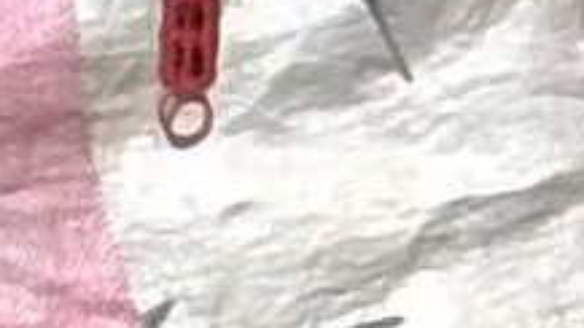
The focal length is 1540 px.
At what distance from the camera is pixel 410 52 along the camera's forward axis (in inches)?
24.42

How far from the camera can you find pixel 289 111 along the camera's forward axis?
2.018ft

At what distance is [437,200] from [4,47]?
17.8cm

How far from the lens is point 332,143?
0.618 meters

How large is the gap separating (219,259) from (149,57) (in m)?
0.083

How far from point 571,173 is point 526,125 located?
27 mm

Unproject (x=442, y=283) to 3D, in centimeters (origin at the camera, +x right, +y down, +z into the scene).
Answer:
(5.9, 4.7, 61.0)

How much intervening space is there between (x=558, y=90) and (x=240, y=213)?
137 millimetres

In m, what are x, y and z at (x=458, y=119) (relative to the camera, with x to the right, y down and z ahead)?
(0.066, -0.017, 0.620)

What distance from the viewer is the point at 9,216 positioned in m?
0.582

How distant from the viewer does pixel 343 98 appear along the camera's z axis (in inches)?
24.34

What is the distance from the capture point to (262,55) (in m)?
0.612

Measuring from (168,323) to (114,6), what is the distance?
0.125 m

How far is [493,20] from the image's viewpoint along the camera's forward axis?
24.43 inches

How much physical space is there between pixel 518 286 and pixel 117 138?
168 mm

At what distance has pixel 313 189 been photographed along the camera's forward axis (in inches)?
23.83

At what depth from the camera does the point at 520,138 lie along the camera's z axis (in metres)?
0.617

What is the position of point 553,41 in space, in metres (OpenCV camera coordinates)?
(0.103, -0.048, 0.623)
